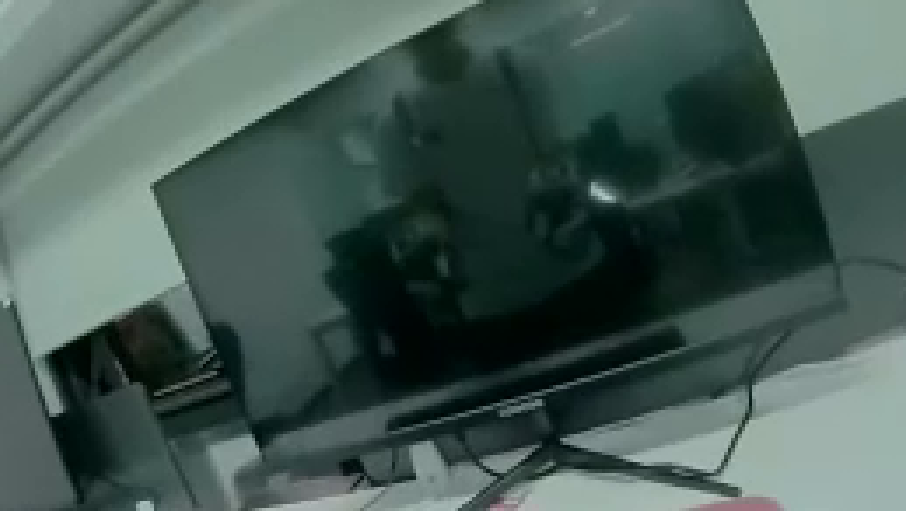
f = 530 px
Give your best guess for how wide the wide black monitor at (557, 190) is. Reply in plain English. roughly 0.367 meters
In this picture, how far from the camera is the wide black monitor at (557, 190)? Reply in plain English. Depth: 0.455 meters.
